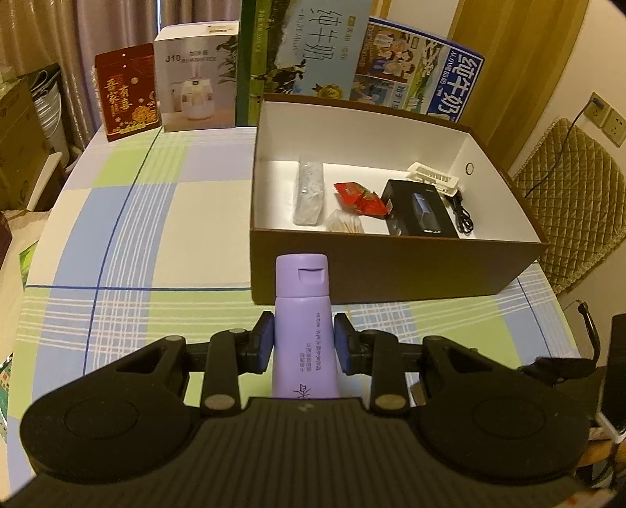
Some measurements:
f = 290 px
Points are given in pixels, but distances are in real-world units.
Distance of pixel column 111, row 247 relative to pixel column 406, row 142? 456 mm
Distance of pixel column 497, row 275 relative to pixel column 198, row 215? 388 mm
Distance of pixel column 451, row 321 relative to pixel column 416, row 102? 457 mm
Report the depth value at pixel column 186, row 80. 392 mm
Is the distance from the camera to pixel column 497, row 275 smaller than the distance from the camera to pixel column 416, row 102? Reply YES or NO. YES
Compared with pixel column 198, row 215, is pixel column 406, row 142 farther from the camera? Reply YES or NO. YES
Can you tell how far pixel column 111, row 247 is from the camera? 311 mm
